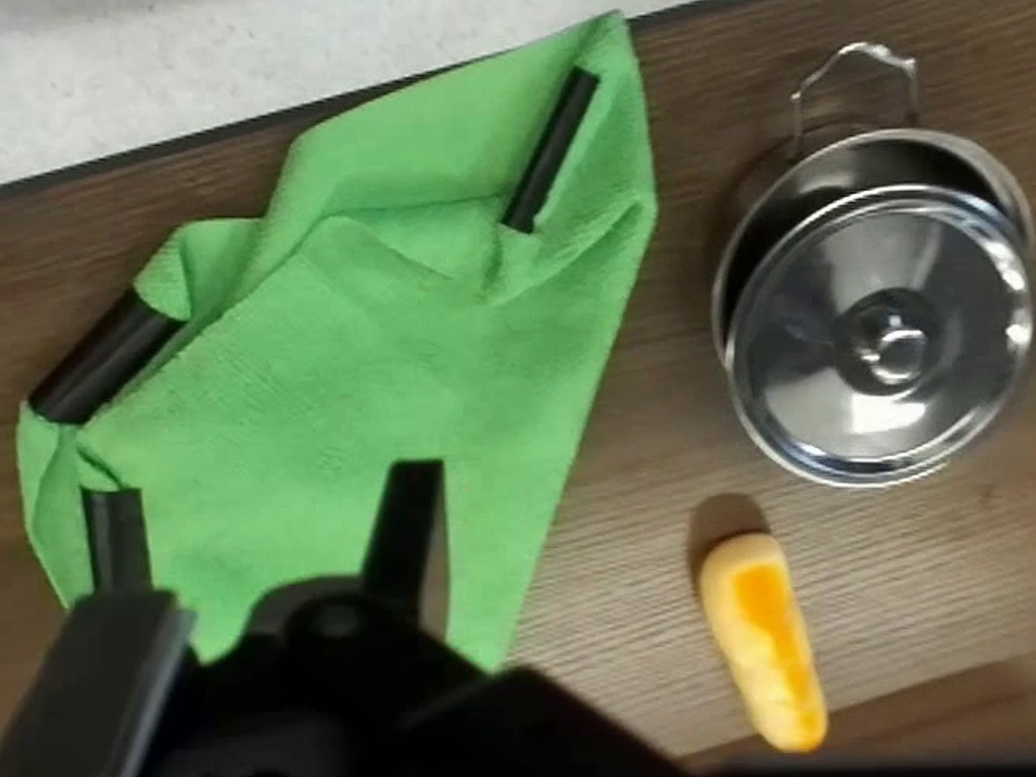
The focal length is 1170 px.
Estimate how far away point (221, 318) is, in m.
0.336
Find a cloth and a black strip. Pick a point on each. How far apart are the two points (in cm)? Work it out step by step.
Cloth: pixel (398, 326), depth: about 35.2 cm
Black strip: pixel (129, 334), depth: about 33.4 cm
Offset across the image: about 7.4 cm
Depth offset = 35.2 - 33.4 = 1.8 cm
Total distance = sqrt(offset across the image^2 + depth offset^2) = sqrt(7.4^2 + 1.8^2) = 7.6 cm
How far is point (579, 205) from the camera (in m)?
0.331
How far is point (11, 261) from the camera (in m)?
0.330
